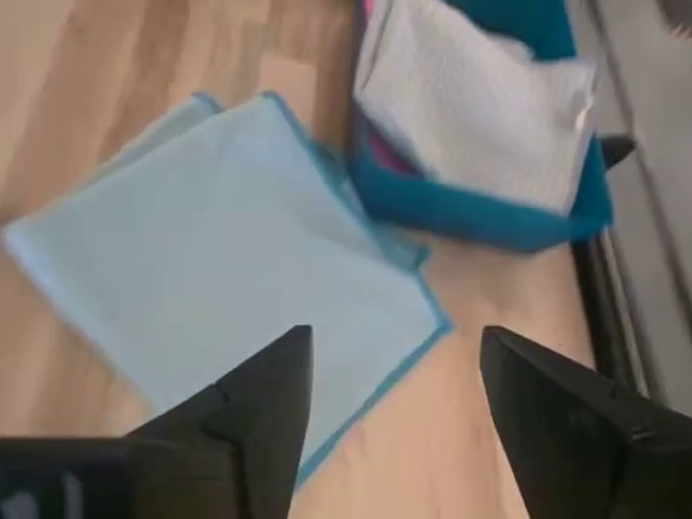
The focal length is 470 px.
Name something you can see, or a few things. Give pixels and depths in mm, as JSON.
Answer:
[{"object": "pale grey towel", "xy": [476, 100], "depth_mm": 324}]

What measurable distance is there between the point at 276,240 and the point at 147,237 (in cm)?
7.6

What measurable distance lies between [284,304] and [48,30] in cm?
24.0

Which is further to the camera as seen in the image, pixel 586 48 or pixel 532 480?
pixel 586 48

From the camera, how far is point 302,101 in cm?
35.7

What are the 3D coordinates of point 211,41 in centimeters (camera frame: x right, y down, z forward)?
(-10.1, -16.4, 35.2)

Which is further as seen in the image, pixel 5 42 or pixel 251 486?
pixel 5 42

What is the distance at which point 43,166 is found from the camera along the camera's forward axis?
27.3cm

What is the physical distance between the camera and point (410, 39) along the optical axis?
12.08 inches

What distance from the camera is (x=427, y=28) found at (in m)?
0.32

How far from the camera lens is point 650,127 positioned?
2.08 metres

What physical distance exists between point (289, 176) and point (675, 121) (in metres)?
2.52

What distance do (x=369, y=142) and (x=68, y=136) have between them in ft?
0.60

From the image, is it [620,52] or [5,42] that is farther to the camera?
[620,52]

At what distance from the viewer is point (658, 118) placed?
213.1 centimetres

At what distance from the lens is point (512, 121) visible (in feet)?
1.09

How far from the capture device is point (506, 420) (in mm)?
91

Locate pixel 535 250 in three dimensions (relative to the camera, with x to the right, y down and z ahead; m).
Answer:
(0.145, -0.007, 0.354)
